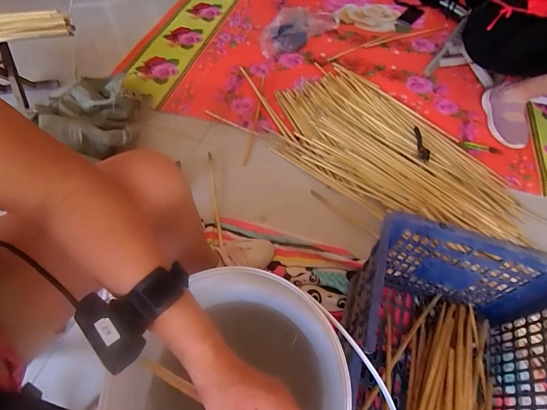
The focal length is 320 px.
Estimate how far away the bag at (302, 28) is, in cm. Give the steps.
Edges: (263, 55), (332, 13)
True span ≈ 34.3 cm
Span in pixels = √((332 − 263)² + (55 − 13)²) = 81 px
Depth = focal length × true span ÷ span in pixels = 320 × 34.3 ÷ 81 = 135.5 cm
